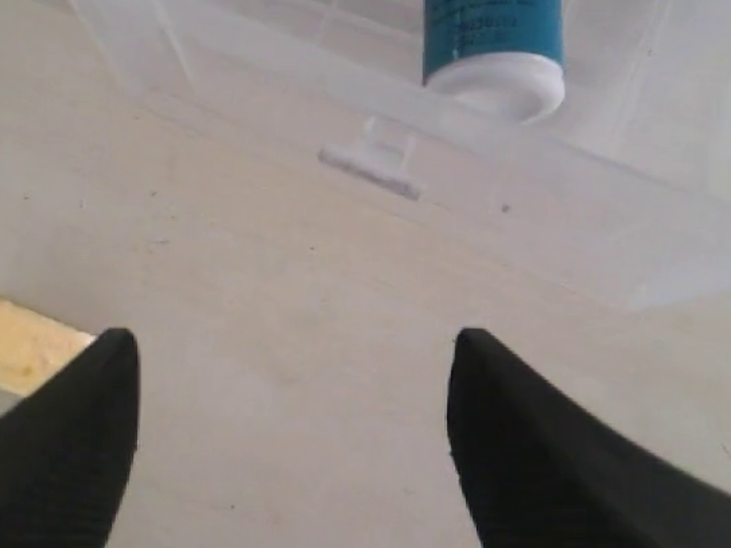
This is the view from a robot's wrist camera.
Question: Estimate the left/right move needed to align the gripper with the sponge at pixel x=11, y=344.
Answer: Left by 12.2cm.

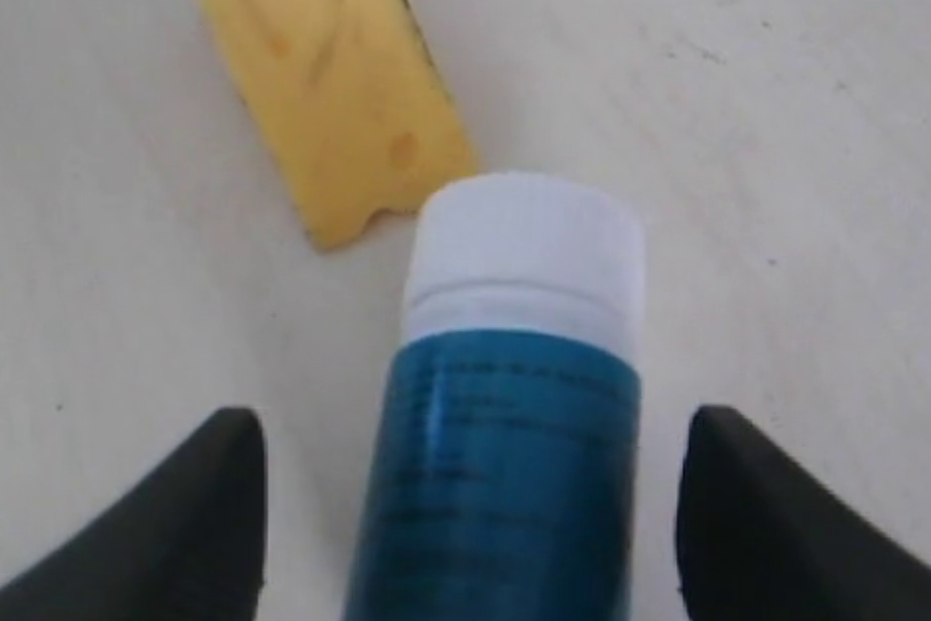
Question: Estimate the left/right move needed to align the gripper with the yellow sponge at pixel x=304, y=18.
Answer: Left by 2.9cm.

